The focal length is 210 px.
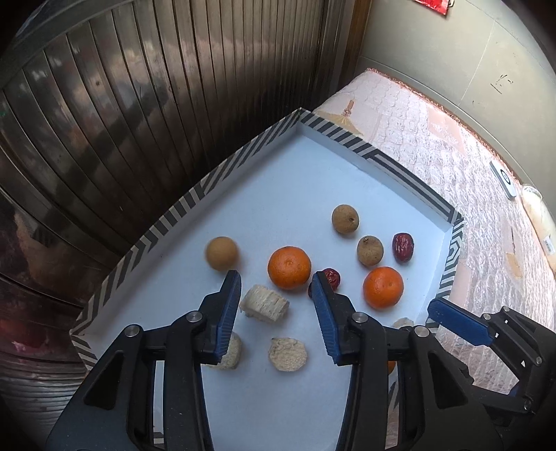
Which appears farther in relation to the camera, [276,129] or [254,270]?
[276,129]

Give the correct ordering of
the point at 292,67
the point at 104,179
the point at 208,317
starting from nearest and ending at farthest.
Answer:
the point at 208,317 < the point at 104,179 < the point at 292,67

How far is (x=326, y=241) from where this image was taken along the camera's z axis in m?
0.183

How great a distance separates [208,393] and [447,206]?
0.927 ft

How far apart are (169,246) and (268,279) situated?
0.090 meters

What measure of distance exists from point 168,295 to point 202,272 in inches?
1.41

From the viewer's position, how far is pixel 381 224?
0.193 meters

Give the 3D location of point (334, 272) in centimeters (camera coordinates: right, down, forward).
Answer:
(4.5, 3.5, 15.6)

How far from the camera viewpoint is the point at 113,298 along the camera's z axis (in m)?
0.134

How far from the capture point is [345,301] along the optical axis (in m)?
0.090

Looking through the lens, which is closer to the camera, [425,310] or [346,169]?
[425,310]

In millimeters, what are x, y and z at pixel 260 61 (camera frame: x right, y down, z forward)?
(-24, -273, 275)

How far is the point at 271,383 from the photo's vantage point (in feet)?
0.424

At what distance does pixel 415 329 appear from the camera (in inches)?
2.56

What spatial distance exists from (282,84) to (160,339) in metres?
0.463

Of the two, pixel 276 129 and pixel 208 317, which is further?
pixel 276 129

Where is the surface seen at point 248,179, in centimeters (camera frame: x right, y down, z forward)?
(-2.6, -4.7, 20.8)

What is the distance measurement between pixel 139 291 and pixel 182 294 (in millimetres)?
44

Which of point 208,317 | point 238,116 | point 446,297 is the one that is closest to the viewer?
point 208,317

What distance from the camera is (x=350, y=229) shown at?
0.173m

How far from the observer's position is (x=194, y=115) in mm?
238

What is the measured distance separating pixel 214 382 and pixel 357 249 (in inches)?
6.41

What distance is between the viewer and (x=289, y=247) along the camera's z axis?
0.508 ft
